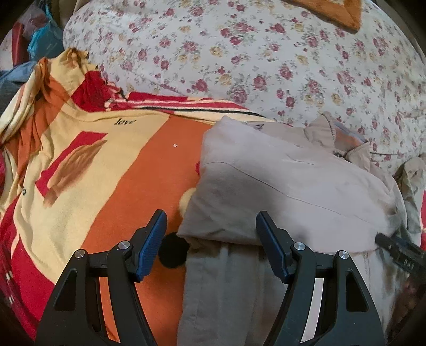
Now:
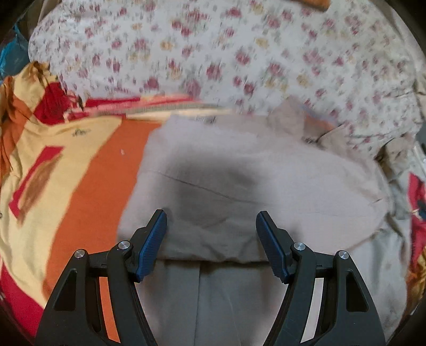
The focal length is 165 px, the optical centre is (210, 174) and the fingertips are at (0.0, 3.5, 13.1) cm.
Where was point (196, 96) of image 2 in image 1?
[243, 103]
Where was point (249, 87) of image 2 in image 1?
[290, 100]
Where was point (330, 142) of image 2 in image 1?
[356, 157]
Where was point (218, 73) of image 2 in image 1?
[264, 84]
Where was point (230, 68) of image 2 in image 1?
[275, 81]
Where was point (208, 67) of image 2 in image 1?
[255, 77]
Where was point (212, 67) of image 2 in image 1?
[258, 78]
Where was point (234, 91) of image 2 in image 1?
[276, 103]
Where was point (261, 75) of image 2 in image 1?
[301, 90]
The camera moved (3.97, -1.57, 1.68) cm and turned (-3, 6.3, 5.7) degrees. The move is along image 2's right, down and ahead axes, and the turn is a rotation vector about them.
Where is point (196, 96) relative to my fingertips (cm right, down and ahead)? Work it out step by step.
Same point in image 1: (243, 103)
Lens distortion: too large to triangulate
Depth ≈ 26.6 cm
Right of the camera ≈ -2.5 cm
Down from the camera ≈ -13.8 cm
Offset = (right, down, depth) - fingertips = (-2.5, -13.8, 26.6) - (0.0, 3.5, 13.1) = (-2.5, -17.3, 13.5) cm
Between the fingers? no
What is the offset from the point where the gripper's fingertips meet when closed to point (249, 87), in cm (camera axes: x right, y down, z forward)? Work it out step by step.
Same point in image 1: (290, 100)
Lens distortion: too large to triangulate
Depth ≈ 25.3 cm
Right of the camera ≈ 6.7 cm
Down from the camera ≈ -15.2 cm
Offset = (right, down, depth) - fingertips = (6.7, -15.2, 25.3) - (0.0, 3.5, 13.1) = (6.7, -18.7, 12.2) cm
Between the fingers? no
